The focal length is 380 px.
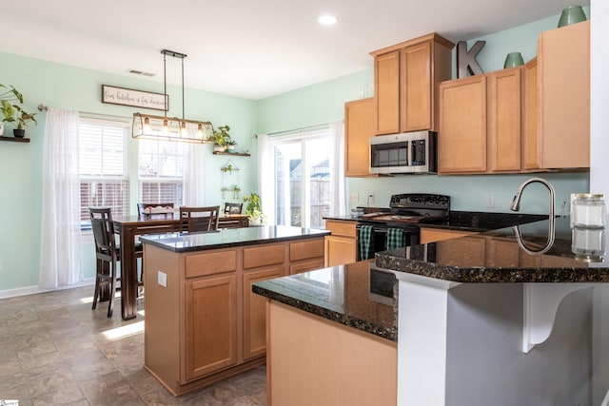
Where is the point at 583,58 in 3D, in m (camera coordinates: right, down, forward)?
(1.80, -0.93, 2.43)

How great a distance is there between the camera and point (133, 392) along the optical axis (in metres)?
2.29

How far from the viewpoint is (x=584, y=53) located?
95.4 inches

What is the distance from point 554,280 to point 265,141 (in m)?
5.56

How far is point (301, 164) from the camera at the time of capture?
5.66 metres

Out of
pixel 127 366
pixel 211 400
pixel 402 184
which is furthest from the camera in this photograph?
pixel 402 184

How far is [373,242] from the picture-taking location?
3824 millimetres

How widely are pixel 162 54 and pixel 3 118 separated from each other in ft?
6.28

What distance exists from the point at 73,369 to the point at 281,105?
14.5 ft

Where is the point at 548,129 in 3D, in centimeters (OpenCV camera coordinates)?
(170, -51, 263)

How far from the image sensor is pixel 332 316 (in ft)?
3.42

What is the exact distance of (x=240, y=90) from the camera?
576 cm

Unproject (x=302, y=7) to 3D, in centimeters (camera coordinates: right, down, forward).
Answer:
(-2, -157, 302)

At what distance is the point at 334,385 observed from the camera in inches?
43.4

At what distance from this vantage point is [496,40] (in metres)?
3.53

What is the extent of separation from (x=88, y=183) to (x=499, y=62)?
15.9 feet

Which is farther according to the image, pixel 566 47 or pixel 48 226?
pixel 48 226

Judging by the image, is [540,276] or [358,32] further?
[358,32]

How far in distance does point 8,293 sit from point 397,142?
4.61 m

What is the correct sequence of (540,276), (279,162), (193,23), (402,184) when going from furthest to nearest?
(279,162) → (402,184) → (193,23) → (540,276)

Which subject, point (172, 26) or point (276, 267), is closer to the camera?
point (276, 267)

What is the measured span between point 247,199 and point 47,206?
263cm

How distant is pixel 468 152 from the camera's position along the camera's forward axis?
11.2 feet
